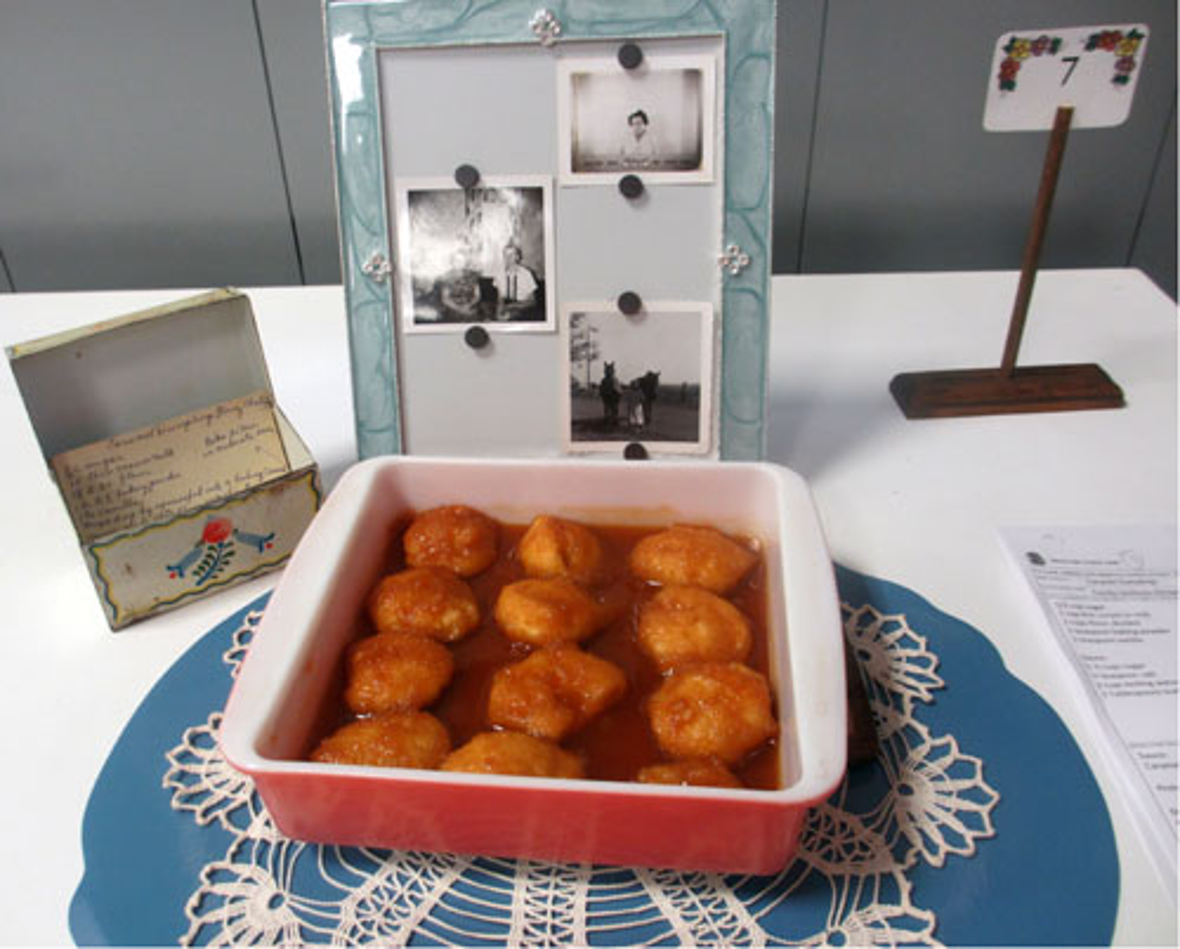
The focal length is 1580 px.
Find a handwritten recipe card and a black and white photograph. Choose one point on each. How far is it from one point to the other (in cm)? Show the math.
Handwritten recipe card: at (171, 466), depth ≈ 81.0 cm
Black and white photograph: at (475, 256), depth ≈ 81.8 cm
Gap in the image plane ≈ 18.9 cm
Depth gap = 81.8 - 81.0 = 0.8 cm
Straight-line distance = sqrt(gap in the image plane^2 + depth gap^2) = sqrt(18.9^2 + 0.8^2) = 18.9 cm
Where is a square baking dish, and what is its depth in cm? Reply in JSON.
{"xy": [539, 801], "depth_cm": 62.1}
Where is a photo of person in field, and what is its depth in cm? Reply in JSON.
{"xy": [640, 378], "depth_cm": 83.3}
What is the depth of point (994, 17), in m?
1.26
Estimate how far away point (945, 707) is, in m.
0.73
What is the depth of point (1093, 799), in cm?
68.7
